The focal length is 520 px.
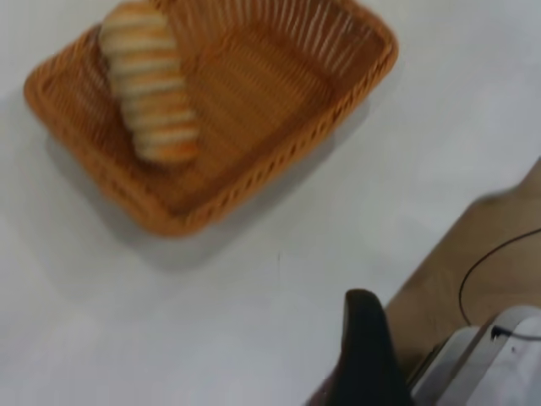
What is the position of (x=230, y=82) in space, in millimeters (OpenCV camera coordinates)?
(-43, -119, 489)

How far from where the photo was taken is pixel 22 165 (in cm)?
42.4

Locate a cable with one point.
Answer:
(483,259)

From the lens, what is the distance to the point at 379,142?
481mm

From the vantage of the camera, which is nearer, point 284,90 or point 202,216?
point 202,216

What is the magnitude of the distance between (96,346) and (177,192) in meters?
0.135

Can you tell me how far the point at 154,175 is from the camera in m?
0.438

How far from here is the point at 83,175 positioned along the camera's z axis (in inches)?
16.93

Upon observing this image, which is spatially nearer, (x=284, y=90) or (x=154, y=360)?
(x=154, y=360)

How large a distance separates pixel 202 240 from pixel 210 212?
0.054 metres

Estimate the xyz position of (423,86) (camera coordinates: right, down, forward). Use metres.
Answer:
(0.145, -0.121, 0.517)

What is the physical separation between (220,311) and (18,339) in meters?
0.141

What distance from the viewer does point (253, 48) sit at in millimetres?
510

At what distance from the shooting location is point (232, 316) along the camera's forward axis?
392 mm

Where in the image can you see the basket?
(279,161)

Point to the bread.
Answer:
(151, 85)

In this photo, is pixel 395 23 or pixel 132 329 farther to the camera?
pixel 395 23

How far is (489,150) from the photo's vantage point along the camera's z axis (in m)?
0.487

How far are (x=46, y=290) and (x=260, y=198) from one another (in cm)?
17.9

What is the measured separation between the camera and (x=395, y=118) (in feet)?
1.626
